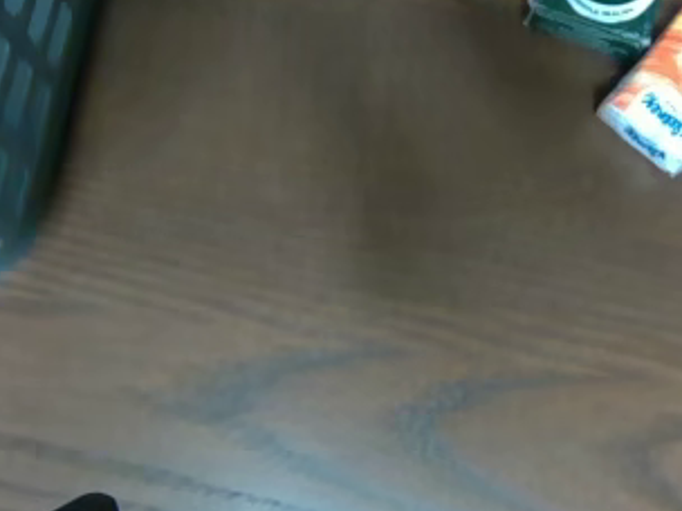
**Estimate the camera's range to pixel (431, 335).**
350 mm

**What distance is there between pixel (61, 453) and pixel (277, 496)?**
98 mm

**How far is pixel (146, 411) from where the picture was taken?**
353 mm

